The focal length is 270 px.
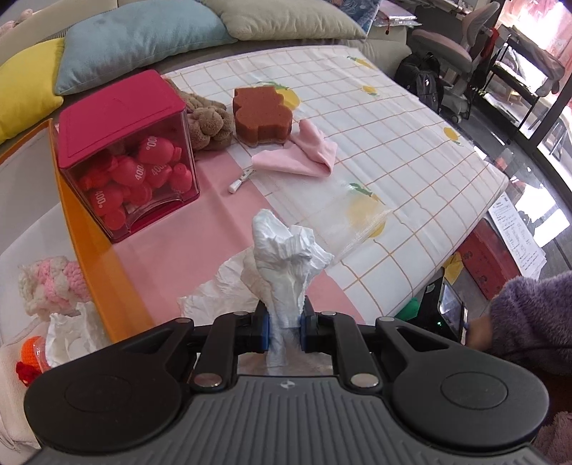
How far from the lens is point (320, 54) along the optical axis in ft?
1.713

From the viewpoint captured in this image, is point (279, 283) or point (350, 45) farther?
point (350, 45)

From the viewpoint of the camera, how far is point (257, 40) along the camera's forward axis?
1.714ft

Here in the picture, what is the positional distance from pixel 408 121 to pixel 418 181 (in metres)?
0.163

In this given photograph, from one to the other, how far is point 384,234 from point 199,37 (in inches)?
22.17

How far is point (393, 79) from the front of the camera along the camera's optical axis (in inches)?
34.15

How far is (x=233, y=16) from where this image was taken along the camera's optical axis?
452 mm

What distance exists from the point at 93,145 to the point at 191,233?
13.2cm

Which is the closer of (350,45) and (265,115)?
(265,115)

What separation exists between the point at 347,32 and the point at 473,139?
1206 mm

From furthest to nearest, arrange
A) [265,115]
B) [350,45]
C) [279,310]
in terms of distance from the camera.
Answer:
[350,45]
[265,115]
[279,310]

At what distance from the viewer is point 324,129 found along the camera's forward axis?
14.48 inches

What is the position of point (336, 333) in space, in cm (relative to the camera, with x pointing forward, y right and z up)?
(8.6, 1.7, -3.2)

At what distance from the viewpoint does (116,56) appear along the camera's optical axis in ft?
1.169

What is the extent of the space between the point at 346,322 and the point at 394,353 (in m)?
0.024

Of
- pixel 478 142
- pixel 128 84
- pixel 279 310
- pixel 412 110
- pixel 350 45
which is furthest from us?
pixel 478 142

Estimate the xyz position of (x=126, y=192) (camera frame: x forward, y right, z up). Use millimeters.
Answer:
(213, -150, 43)

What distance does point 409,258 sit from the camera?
10.75 inches

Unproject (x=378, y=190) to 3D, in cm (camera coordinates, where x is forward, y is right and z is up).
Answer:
(31.9, 11.3, 6.2)

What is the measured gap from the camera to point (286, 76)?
448 millimetres

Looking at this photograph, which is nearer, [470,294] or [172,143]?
[172,143]

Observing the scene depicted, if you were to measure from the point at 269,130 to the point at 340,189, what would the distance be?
0.116m

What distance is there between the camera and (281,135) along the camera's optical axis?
12.72 inches
